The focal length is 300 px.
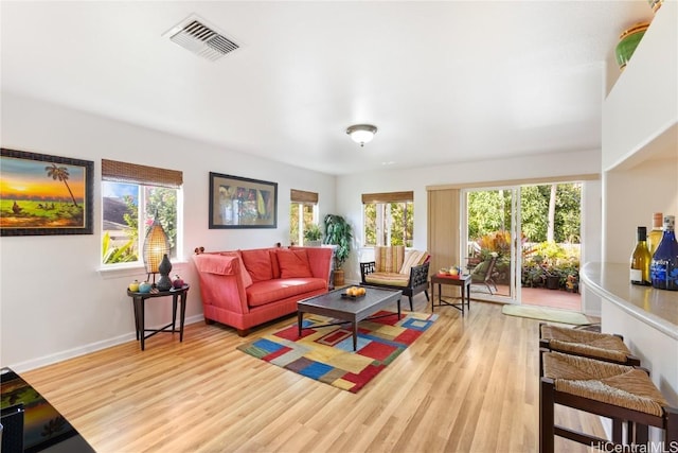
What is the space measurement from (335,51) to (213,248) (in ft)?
10.7

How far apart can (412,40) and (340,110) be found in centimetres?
120

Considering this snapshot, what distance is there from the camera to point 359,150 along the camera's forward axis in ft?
14.9

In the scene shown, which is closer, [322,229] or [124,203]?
[124,203]

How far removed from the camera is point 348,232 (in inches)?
260

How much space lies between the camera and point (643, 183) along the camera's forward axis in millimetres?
1666

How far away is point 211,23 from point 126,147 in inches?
93.5

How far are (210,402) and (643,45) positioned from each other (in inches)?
120

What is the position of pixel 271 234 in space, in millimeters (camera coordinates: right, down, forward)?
(-1166, 147, 5270)

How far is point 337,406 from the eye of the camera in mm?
2160

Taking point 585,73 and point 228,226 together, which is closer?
point 585,73

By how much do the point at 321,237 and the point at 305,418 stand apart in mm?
4386

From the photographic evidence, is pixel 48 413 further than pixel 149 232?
No

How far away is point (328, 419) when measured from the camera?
2023 millimetres

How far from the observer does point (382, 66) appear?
213cm

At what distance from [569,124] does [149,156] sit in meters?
4.79

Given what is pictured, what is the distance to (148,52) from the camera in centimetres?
198

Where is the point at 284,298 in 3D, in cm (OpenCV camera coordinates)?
(-72, 94, 399)

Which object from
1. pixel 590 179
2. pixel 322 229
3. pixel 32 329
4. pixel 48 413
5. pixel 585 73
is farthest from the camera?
pixel 322 229

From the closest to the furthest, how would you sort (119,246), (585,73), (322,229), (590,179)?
(585,73)
(119,246)
(590,179)
(322,229)

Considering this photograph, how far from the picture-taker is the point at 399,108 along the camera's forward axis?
2916mm

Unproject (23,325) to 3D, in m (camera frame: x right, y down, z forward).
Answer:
(-2.81, 0.88, 2.71)

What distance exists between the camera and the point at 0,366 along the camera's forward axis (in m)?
2.57
